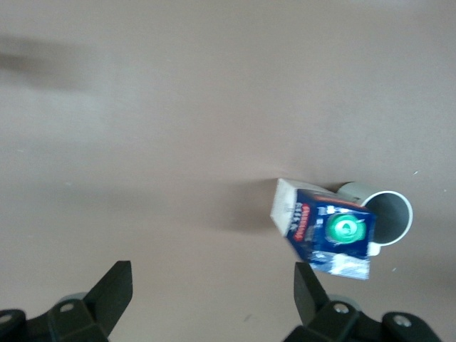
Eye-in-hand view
Input: Can you confirm the jaws are lined up with the milk located at 330,229 to within 1.8 in?
a. No b. Yes
Output: a.
Input: Does the cup located at 387,214 appear on the right-hand side relative to the gripper?
a. No b. Yes
Output: b.
Input: Give the along-axis distance from the fingertip plane to the cup located at 387,214.
a. 7.0 in b. 11.0 in
Output: b.
Input: What is the forward (approach-axis) distance from the jaw tips to the milk located at 330,229?
a. 1.3 in b. 5.1 in c. 2.5 in
Output: b.
